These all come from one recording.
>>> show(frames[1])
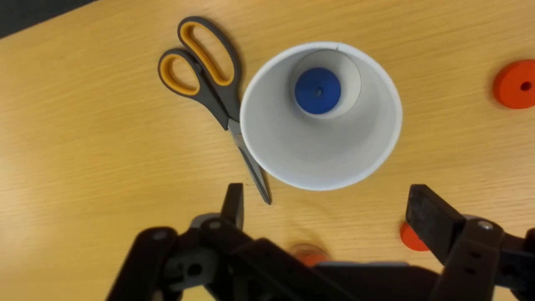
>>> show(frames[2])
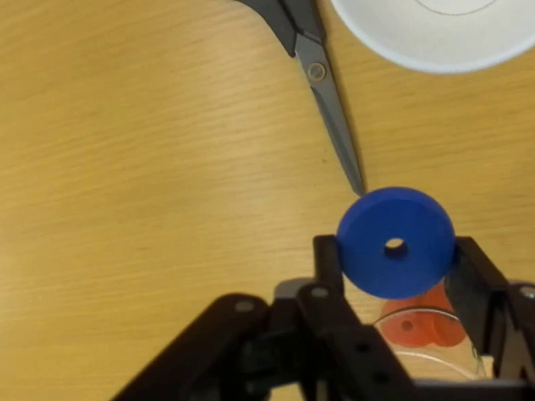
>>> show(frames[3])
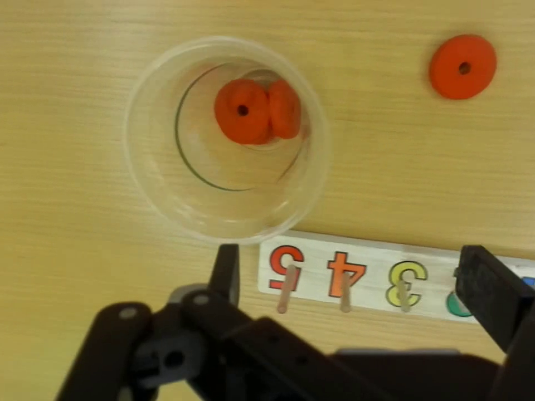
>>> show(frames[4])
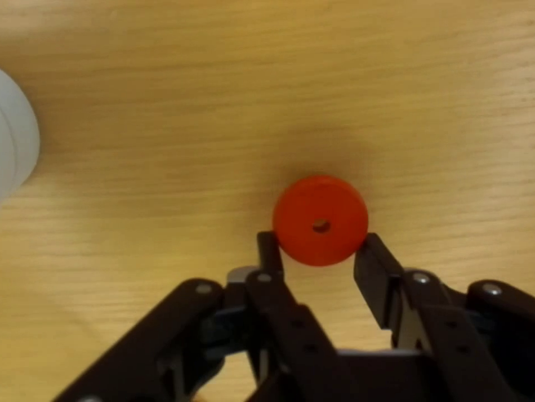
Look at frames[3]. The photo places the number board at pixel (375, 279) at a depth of 30.8 cm.
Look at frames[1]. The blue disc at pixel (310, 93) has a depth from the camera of 26.8 cm.
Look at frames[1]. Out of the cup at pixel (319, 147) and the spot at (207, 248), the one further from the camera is the cup at pixel (319, 147).
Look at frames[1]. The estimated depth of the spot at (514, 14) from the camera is 22.1 cm.
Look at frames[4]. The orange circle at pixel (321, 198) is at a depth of 15.6 cm.
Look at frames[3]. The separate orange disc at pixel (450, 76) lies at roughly 24.4 cm from the camera.
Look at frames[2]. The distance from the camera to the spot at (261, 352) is 11.5 cm.
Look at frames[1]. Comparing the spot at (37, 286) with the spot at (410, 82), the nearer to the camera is the spot at (410, 82).
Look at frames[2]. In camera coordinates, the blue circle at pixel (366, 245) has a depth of 15.2 cm.
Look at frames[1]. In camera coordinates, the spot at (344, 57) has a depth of 25.2 cm.
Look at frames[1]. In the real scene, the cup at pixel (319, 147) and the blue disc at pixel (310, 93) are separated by 6.5 cm, point to point.
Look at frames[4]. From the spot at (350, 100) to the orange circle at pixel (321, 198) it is 4.0 cm.
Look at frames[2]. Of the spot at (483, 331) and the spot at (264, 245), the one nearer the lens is the spot at (483, 331).
